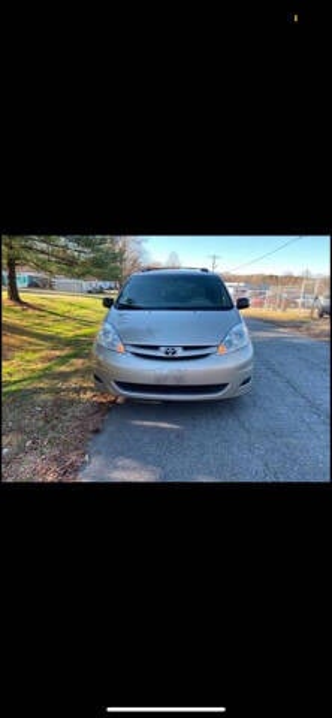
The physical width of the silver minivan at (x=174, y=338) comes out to one hundred ninety-seven centimetres.
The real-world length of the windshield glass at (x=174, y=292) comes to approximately one hundred thirty-four centimetres.
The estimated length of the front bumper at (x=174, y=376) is two hundred five centimetres.
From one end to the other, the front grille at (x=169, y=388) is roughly one hundred forty-two centimetres.
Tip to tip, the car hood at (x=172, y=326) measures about one hundred sixty-nine centimetres.
